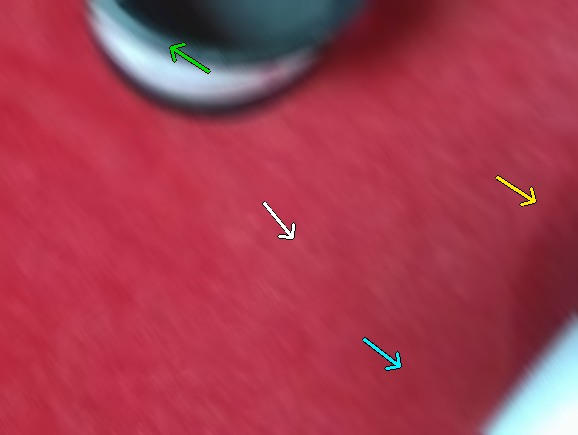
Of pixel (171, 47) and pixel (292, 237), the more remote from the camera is pixel (292, 237).
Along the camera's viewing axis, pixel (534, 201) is 43.4 centimetres out.
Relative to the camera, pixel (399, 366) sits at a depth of 42.3 centimetres.
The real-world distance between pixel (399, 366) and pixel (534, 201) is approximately 7.0 centimetres.
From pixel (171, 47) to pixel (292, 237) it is 9.4 centimetres.
